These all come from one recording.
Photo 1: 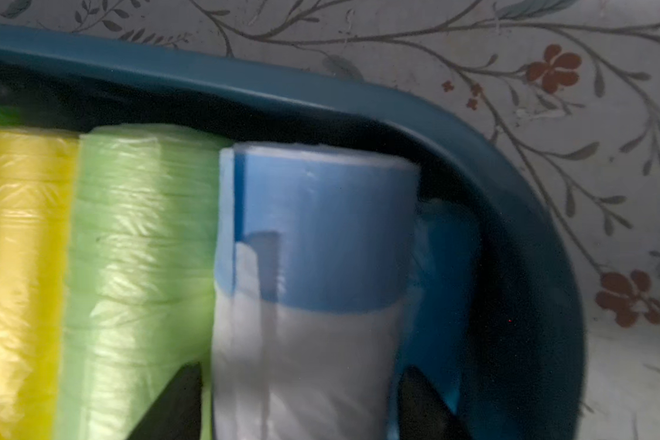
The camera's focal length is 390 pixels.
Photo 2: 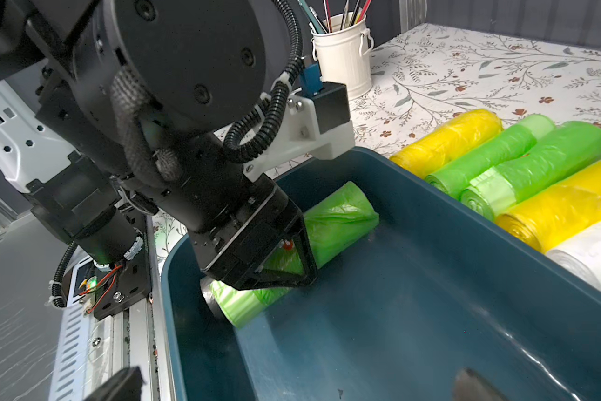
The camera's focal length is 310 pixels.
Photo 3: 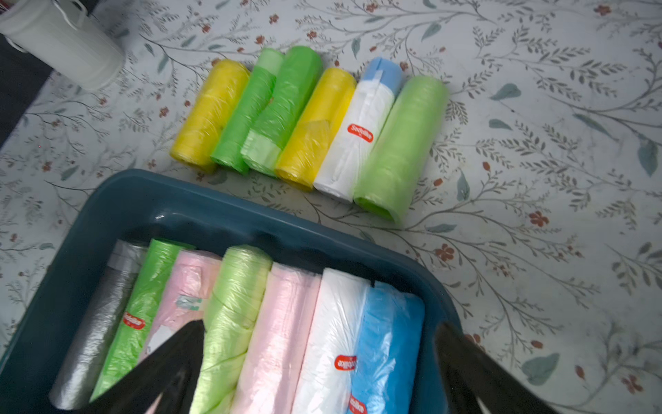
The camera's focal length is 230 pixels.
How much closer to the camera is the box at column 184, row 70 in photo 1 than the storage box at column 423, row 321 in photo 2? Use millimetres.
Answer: 164 mm.
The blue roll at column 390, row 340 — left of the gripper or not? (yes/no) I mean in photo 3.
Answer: No.
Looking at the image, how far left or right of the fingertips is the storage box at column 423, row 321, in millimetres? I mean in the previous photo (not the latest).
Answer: Right by 103 mm.
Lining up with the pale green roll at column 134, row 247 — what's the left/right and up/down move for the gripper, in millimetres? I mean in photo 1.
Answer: Left by 41 mm, then up by 29 mm.
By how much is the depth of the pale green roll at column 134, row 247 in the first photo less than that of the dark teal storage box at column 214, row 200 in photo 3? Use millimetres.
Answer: 114 mm.
